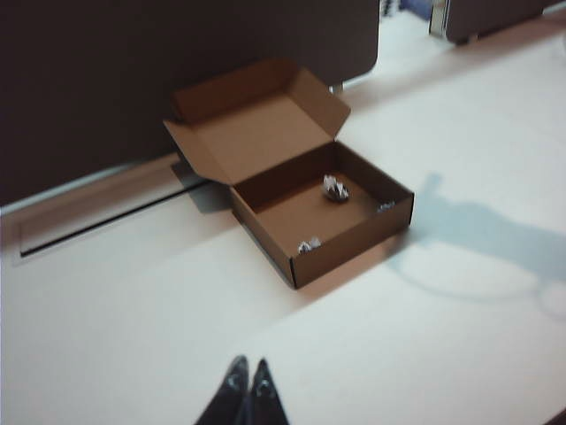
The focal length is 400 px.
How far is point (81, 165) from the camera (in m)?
0.739
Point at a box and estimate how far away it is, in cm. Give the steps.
Position in the image: (256, 130)
Edge pixels: (232, 203), (346, 117)
Size in pixels = sqrt((346 - 232)^2 + (203 - 117)^2) = 143 px
Physical size: about 24.0 cm
Depth = focal length * physical size / size in pixels = 400 * 24.0 / 143 = 67.1 cm
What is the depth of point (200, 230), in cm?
64.4
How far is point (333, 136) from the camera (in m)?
0.684
